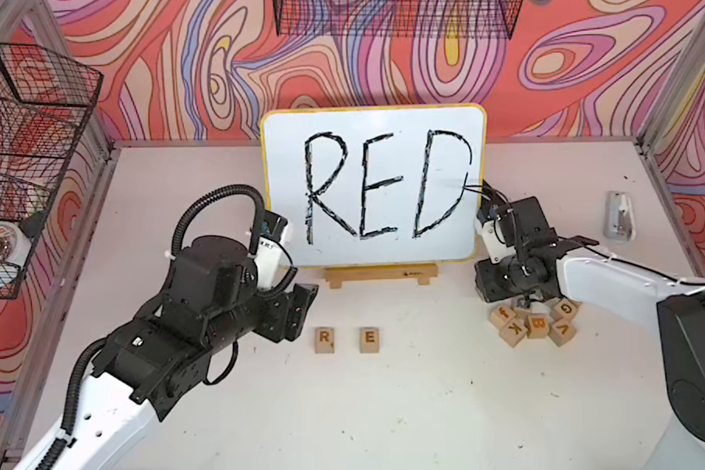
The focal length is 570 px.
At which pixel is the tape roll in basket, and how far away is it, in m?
(3, 239), 0.739 m
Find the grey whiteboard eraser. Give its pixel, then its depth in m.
(620, 209), 1.084 m
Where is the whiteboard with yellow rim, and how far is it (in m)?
(353, 185), 0.914 m
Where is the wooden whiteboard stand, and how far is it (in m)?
(335, 276), 0.967 m
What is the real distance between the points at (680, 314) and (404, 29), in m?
0.736
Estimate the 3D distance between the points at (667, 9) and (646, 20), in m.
0.037
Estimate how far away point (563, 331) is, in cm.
92.1
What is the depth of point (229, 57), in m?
1.106
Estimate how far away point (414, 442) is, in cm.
84.2
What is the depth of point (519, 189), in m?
1.127
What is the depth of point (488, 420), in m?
0.866
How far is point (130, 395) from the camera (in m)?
0.485
